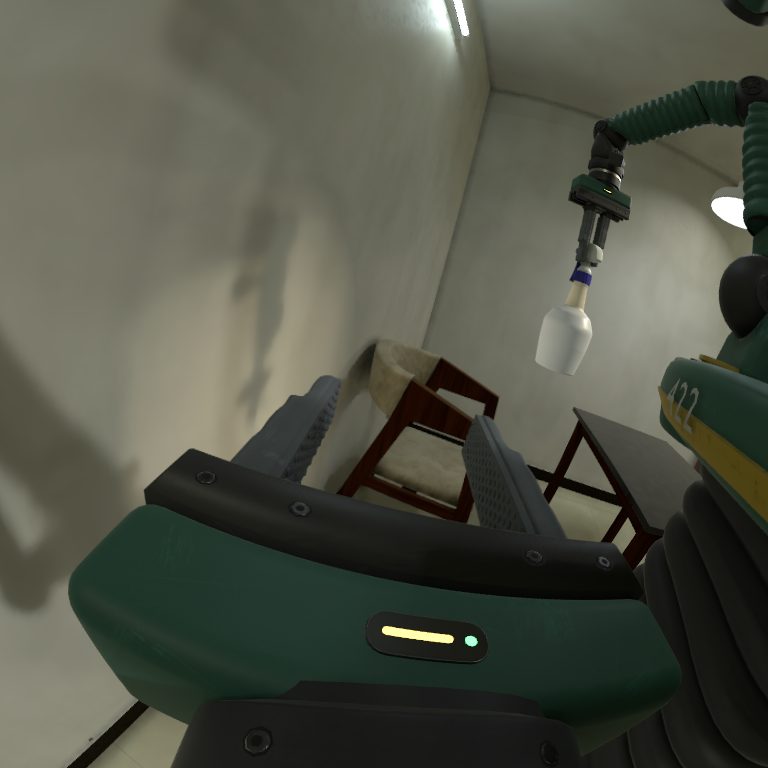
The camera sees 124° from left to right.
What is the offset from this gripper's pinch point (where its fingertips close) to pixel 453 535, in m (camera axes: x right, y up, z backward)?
(0.004, -0.014, 0.116)

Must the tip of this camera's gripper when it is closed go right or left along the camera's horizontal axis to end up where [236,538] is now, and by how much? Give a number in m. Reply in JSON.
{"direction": "left", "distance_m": 0.035}

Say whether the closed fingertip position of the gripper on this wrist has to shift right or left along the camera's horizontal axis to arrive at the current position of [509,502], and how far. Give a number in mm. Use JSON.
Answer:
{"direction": "right", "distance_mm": 32}

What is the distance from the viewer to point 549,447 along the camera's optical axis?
2.403 metres

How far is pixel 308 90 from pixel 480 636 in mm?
783

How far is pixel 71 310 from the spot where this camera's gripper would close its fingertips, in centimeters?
41.1

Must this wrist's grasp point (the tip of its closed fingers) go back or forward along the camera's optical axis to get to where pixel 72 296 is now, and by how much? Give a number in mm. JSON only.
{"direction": "forward", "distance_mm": 111}

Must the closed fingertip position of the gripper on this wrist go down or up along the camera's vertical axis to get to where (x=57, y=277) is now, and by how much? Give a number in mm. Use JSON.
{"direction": "up", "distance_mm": 137}

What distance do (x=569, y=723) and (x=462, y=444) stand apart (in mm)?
2665

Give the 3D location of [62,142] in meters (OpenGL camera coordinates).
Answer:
(-0.337, 0.253, -0.199)

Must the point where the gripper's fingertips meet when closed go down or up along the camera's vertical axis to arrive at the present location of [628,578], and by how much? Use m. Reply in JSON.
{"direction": "down", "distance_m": 0.028}

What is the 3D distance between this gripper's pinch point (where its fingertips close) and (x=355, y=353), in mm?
1130

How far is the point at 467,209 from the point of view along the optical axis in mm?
2215

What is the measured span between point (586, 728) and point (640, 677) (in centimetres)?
1.3

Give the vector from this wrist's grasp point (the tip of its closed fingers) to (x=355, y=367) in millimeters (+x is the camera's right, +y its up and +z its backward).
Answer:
(-119, 80, -1169)

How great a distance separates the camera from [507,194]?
210.1cm

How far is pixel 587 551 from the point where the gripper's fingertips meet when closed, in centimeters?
12.3

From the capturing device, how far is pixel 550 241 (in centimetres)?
208.9

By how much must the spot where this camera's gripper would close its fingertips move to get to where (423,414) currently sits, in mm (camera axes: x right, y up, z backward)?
(122, -84, -995)

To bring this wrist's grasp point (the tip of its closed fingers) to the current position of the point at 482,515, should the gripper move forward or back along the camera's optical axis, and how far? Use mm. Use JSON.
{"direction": "back", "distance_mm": 54}
